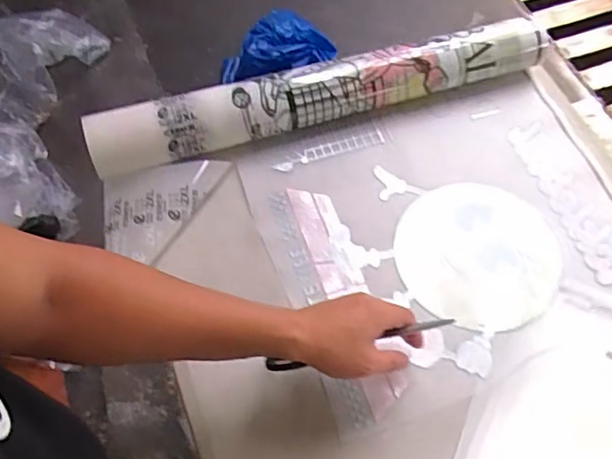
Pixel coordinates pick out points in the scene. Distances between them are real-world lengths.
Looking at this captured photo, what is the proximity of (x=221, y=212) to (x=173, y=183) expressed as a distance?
0.214 ft

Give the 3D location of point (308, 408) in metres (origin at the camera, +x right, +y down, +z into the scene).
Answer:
(0.002, 0.185, 0.597)

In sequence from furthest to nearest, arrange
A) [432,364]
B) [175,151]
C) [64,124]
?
[64,124]
[175,151]
[432,364]

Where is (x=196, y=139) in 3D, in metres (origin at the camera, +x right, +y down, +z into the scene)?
(-0.134, -0.110, 0.708)

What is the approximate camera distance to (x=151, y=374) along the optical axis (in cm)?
133.4

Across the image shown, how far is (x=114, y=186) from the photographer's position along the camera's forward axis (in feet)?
2.35

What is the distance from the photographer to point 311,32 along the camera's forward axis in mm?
1644

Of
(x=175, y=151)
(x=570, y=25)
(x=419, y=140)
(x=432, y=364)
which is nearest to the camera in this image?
(x=432, y=364)

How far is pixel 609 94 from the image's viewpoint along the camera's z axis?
75.04 inches

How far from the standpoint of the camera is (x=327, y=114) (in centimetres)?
75.7

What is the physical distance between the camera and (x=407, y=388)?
0.61 meters

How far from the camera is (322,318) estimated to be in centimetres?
51.4

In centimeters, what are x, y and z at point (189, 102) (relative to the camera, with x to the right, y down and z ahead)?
(-14.2, -15.5, 70.9)

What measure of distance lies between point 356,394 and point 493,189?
0.32 metres

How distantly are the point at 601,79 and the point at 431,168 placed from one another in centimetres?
149.7

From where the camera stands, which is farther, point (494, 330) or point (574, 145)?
point (574, 145)

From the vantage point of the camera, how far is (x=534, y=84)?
0.81 meters

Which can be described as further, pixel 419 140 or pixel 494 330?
pixel 419 140

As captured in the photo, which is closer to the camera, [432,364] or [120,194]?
[432,364]

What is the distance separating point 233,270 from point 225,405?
0.16 m

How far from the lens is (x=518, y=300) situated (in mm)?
664

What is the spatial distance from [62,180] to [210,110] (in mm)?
1096

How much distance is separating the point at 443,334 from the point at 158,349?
12.56 inches
